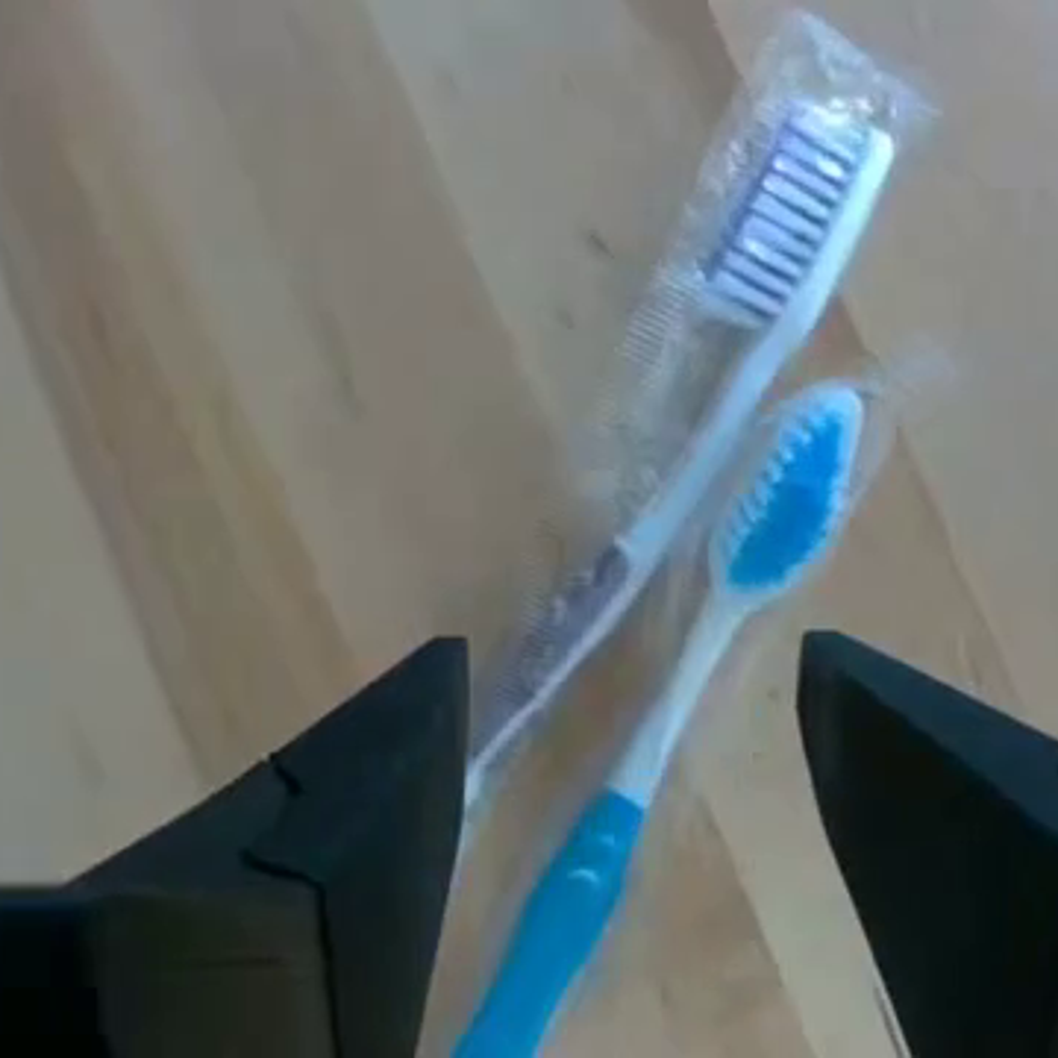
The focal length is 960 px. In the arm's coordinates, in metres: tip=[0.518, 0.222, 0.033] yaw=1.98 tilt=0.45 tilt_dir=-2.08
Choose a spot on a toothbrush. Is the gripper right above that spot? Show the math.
Toothbrush: pixel (780, 527)
Spot straight below the gripper: (691, 650)
Gap right in the image ~ 0.012 m
Gap up in the image ~ 0.018 m
Image right, in the arm's axes = (cos(yaw), sin(yaw)) = (cos(1.98), sin(1.98)) = (-0.398, 0.917)
Image up, in the arm's axes = (-sin(yaw), cos(yaw)) = (-0.917, -0.398)
Move = gap right * image right + gap up * image up = 0.012 * (-0.398, 0.917) + 0.018 * (-0.917, -0.398) = (-0.021, 0.004) m
Goal = tip + move = (0.518, 0.222) + (-0.021, 0.004) = (0.497, 0.226) m
Length of the move = sqrt((-0.021)**2 + 0.004**2) = 0.021 m
Lined up (within 0.02 m)? 0.021 >= 0.02, so no
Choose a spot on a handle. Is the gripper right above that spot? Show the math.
Handle: pixel (577, 891)
Spot straight below the gripper: (691, 650)
Gap right in the image ~ -0.017 m
Gap up in the image ~ -0.036 m
Image right, in the arm's axes = (cos(yaw), sin(yaw)) = (cos(1.98), sin(1.98)) = (-0.398, 0.917)
Image up, in the arm's axes = (-sin(yaw), cos(yaw)) = (-0.917, -0.398)
Move = gap right * image right + gap up * image up = -0.017 * (-0.398, 0.917) + (-0.036) * (-0.917, -0.398) = (0.040, -0.001) m
Goal = tip + move = (0.518, 0.222) + (0.040, -0.001) = (0.558, 0.221) m
Length of the move = sqrt(0.040**2 + (-0.001)**2) = 0.040 m
Lined up (within 0.02 m)? 0.040 >= 0.02, so no
